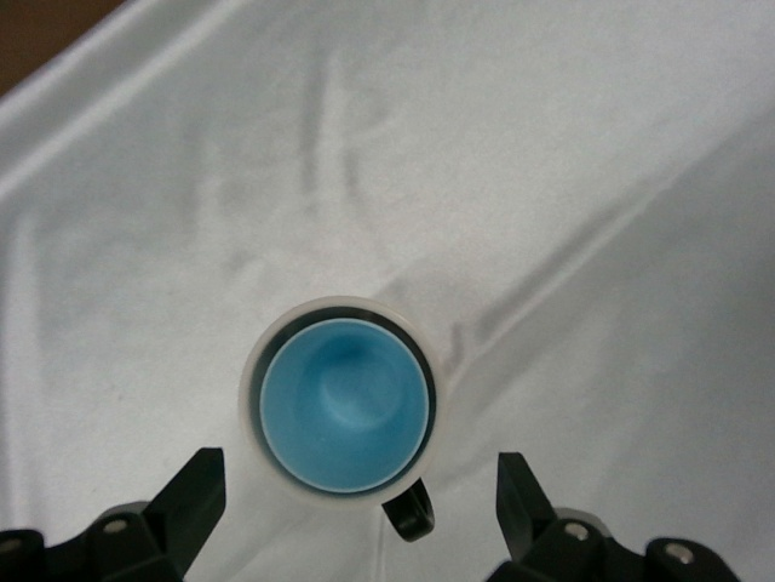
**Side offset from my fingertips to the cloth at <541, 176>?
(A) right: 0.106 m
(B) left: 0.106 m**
A

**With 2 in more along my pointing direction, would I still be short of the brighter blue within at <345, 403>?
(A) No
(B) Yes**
B

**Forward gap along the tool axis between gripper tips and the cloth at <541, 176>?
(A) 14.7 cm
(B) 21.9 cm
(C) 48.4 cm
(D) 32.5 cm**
A

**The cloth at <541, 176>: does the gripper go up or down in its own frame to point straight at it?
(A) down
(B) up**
B

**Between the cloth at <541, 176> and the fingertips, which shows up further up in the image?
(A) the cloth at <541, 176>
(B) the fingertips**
A

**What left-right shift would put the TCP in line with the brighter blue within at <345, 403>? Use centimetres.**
left: 1.4 cm

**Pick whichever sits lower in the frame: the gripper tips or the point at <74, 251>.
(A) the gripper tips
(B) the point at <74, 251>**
A

